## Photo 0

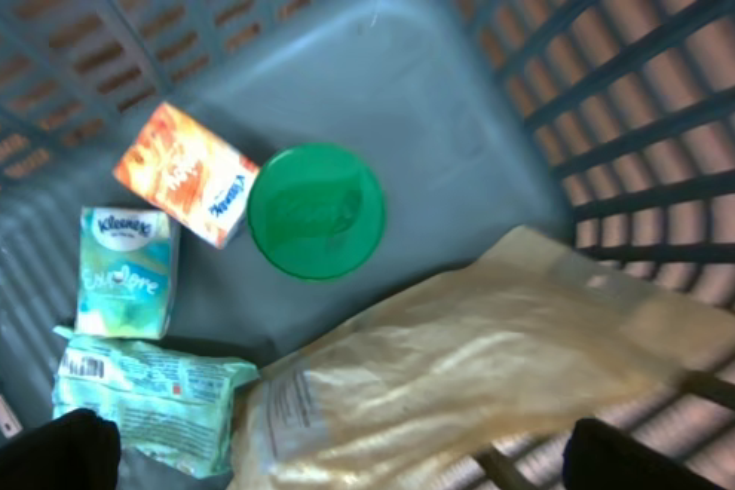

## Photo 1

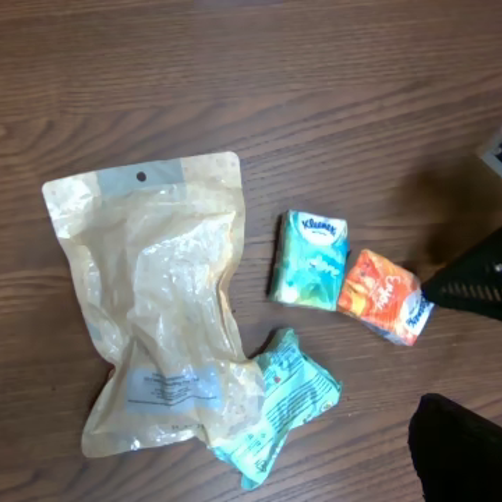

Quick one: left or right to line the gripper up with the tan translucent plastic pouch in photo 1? left
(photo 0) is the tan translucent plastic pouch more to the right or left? right
